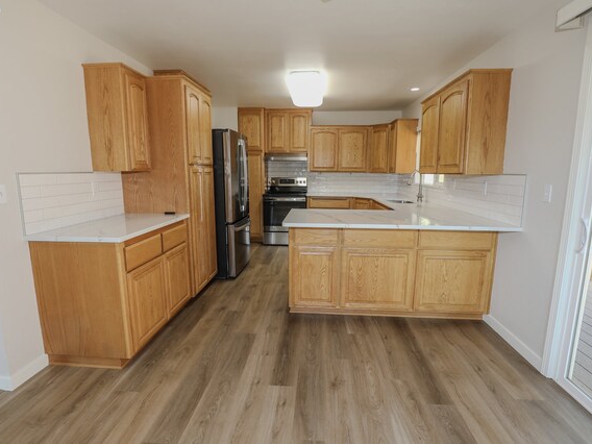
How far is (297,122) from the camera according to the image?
542 cm

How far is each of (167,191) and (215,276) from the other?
1.35m

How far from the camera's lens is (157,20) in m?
2.25

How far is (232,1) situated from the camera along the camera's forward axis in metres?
2.02

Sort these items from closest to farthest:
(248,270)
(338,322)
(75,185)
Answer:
(75,185) → (338,322) → (248,270)

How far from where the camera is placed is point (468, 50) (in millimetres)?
2896

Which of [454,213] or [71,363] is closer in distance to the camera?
[71,363]

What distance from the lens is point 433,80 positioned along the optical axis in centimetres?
385

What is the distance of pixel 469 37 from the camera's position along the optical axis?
260 centimetres

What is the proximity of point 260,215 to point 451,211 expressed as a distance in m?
3.19

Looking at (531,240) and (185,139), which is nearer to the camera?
(531,240)

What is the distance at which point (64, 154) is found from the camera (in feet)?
7.20

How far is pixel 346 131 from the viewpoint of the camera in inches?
216

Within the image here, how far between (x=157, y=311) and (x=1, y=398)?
959mm

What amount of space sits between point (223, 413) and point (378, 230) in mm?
1788

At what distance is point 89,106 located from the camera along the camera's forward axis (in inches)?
94.6

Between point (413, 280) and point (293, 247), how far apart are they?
43.1 inches

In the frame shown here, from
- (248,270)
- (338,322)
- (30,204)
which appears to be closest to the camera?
(30,204)

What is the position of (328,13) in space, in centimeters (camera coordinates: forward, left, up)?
(218, -23, 148)

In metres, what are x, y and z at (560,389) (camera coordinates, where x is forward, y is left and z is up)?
(1.94, -1.62, -1.03)

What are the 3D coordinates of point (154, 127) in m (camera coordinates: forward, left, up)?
(2.82, 1.32, 0.88)

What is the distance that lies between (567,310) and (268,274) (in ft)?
9.43
